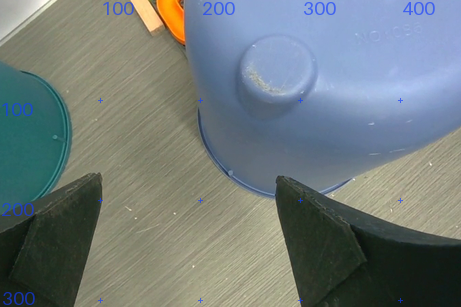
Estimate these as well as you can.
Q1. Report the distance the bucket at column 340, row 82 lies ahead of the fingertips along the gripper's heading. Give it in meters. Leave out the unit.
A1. 0.030

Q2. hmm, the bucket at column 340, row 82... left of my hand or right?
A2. right

